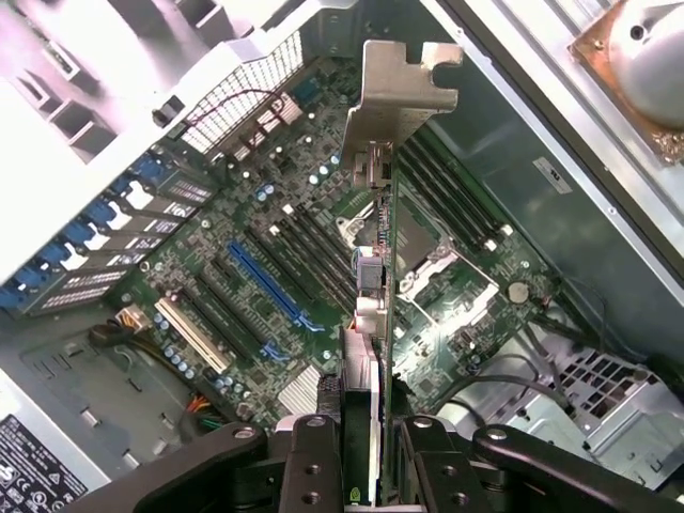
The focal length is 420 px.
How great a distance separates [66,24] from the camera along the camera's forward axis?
1.270 feet

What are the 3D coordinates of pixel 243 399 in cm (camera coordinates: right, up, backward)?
(-9.1, -12.8, -39.1)

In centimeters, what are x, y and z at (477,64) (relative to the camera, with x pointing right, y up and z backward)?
(7.8, 11.3, -24.0)

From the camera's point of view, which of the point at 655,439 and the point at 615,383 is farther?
the point at 615,383

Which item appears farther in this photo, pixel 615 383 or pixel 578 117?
pixel 578 117

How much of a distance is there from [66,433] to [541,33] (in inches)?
20.19

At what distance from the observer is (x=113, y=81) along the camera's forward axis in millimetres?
392

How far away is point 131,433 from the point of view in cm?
29.0

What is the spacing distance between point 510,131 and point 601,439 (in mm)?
244

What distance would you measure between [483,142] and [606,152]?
18.1 cm

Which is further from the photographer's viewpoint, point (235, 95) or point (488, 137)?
point (488, 137)

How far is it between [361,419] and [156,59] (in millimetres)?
399

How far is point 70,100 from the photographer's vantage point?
1.163 feet

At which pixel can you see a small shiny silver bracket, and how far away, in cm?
[401,90], 10.8 cm

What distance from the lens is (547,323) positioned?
0.409m

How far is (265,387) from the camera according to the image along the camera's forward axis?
0.391m

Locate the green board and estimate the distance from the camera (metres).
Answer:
[268,193], 0.384 metres

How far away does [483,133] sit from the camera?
1.022 ft

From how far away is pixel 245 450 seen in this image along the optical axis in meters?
0.092
